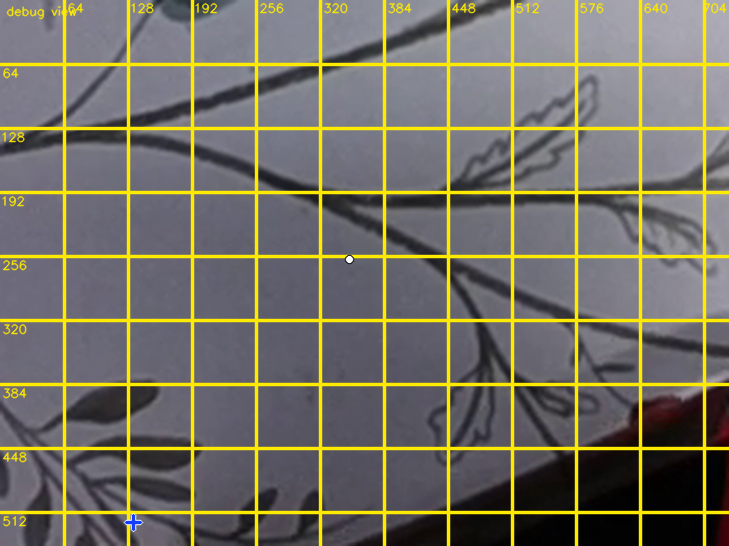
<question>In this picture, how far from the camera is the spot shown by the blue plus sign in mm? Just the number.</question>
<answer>104</answer>
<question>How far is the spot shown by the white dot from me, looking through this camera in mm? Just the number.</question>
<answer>95</answer>
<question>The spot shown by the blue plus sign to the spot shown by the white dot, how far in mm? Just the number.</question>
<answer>40</answer>
